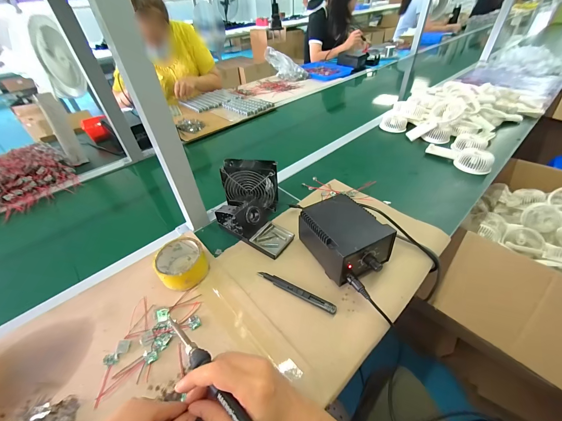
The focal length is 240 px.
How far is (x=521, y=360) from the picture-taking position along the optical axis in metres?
0.658

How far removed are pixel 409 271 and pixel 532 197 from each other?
758mm

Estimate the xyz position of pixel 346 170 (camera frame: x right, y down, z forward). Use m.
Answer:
(0.192, -0.115, 0.705)

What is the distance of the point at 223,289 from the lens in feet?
1.440

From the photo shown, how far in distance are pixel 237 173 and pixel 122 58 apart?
26.8cm

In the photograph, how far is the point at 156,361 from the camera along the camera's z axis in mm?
354

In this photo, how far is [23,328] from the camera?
391 millimetres

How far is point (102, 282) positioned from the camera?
45.3 cm

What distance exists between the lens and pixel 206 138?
3.140 feet

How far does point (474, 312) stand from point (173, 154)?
75.6cm

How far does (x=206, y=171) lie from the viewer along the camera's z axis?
982mm

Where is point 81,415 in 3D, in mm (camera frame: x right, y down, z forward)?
(-259, 266, 313)

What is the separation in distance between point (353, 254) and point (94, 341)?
43.0cm

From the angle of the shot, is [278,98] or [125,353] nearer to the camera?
[125,353]

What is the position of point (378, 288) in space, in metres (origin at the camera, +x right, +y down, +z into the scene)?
(0.171, 0.137, 0.423)

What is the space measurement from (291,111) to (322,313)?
1.046m

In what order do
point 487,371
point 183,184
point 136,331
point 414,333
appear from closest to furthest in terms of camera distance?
point 136,331 < point 183,184 < point 487,371 < point 414,333

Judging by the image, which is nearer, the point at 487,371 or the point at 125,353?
the point at 125,353

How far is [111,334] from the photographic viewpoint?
386mm

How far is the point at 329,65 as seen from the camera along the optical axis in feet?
5.364

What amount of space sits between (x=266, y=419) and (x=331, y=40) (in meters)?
2.303

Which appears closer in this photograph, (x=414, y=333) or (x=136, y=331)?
(x=136, y=331)

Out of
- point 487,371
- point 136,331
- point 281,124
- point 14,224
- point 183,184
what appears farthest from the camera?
point 281,124
